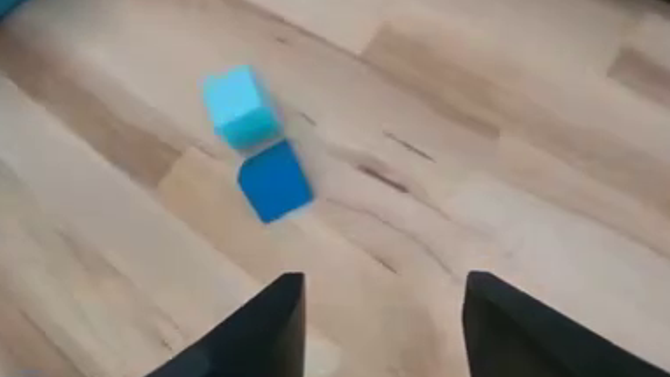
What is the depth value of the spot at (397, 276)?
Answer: Approx. 27.1 cm
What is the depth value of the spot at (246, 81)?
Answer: Approx. 30.1 cm
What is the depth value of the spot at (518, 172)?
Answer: Approx. 27.1 cm
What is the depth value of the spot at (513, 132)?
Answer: Approx. 27.9 cm
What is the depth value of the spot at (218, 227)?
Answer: Approx. 30.9 cm
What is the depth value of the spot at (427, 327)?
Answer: Approx. 25.8 cm
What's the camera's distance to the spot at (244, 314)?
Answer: Approx. 8.4 cm
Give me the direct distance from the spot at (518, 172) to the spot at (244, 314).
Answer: Approx. 21.4 cm
